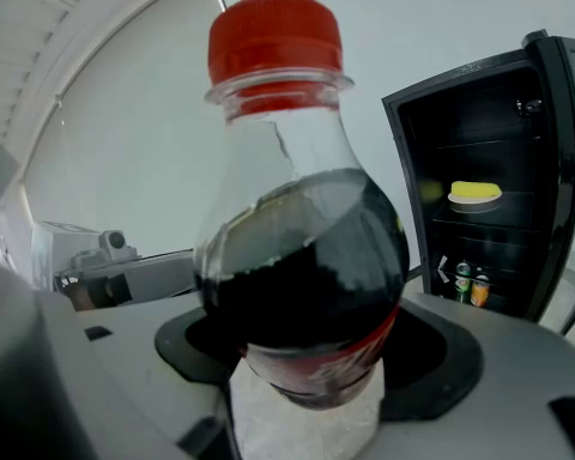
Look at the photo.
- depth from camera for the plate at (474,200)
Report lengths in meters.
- It's roughly 0.376 m from the lens.
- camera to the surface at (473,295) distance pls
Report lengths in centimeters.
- The depth is 46.7 cm.
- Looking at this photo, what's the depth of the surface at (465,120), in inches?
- 13.9 in or so.
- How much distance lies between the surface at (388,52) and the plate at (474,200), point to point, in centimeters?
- Looks like 78.9 cm.
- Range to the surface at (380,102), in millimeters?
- It's roughly 630 mm from the lens.
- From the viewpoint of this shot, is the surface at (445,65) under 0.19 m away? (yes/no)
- No.
